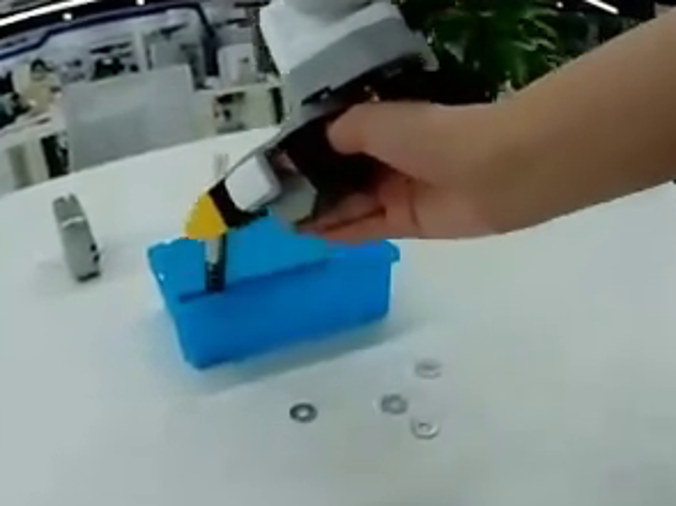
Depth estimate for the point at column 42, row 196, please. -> approximately 0.822 m
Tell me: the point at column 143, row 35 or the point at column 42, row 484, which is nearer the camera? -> the point at column 42, row 484
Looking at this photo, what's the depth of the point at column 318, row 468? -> approximately 0.238 m
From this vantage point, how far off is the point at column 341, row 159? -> approximately 0.247 m
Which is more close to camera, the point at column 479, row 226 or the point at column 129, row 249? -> the point at column 479, row 226
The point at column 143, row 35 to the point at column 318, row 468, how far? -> approximately 5.857 m
